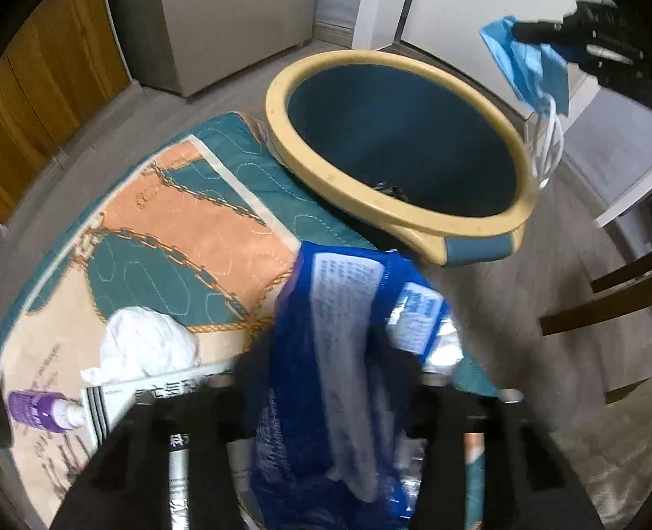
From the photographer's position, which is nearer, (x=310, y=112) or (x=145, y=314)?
(x=145, y=314)

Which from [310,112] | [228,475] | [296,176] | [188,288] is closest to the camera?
[228,475]

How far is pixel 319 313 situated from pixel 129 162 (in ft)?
2.121

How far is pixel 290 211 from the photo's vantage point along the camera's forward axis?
164mm

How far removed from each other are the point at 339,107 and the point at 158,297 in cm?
27.8

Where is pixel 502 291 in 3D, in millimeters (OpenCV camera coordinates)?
(347, 50, 427)

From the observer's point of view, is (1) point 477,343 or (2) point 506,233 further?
(1) point 477,343

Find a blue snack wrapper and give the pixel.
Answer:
[330, 373]

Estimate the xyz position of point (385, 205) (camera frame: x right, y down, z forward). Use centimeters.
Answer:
(3.3, -3.3, 14.1)

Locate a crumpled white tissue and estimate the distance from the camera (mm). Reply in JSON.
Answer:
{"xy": [144, 343], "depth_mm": 117}

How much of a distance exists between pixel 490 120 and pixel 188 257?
1.072 feet

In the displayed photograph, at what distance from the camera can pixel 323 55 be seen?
21.5 centimetres

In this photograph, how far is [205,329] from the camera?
139 mm

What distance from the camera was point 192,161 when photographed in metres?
0.175

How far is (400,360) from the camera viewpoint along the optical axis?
3.45 inches

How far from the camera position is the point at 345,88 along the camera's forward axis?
256 millimetres

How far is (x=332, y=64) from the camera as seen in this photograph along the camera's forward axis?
0.221 metres

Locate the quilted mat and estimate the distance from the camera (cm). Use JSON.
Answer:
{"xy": [182, 228], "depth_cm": 15.9}

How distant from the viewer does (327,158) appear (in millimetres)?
348

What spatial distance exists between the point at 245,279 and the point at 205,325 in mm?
37
